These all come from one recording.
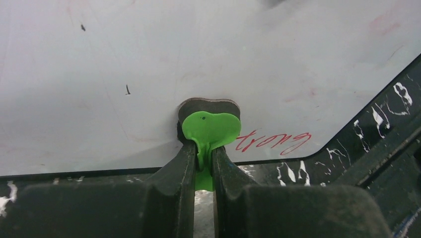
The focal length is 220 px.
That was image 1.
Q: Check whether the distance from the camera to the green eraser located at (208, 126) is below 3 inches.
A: No
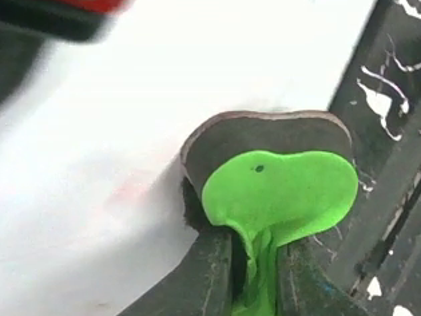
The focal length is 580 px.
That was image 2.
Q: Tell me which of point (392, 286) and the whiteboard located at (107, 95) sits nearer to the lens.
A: The whiteboard located at (107, 95)
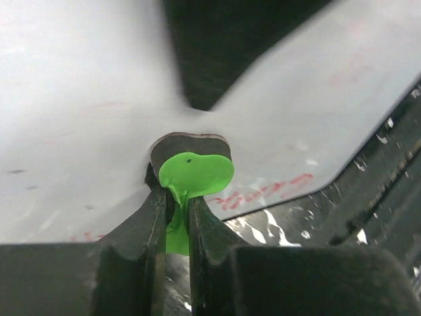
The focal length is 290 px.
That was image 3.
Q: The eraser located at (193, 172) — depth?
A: 4.8 inches
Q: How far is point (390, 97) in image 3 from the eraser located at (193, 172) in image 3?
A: 5.0 inches
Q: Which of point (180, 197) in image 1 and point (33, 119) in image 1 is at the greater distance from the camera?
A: Point (33, 119) in image 1
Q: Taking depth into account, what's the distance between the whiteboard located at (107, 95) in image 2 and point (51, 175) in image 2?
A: 0.8 inches
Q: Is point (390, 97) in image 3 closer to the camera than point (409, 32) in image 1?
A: No
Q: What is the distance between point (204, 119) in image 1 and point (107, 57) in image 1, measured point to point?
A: 2.2 inches
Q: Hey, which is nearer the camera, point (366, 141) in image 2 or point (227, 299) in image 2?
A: Point (227, 299) in image 2
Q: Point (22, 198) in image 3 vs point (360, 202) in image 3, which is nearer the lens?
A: Point (22, 198) in image 3
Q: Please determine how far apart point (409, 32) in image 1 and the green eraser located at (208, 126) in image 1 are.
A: 5.2 inches
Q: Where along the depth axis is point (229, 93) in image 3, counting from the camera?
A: 4.2 inches
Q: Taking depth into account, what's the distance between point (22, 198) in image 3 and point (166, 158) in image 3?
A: 2.7 inches
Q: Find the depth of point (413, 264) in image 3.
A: 10.7 inches
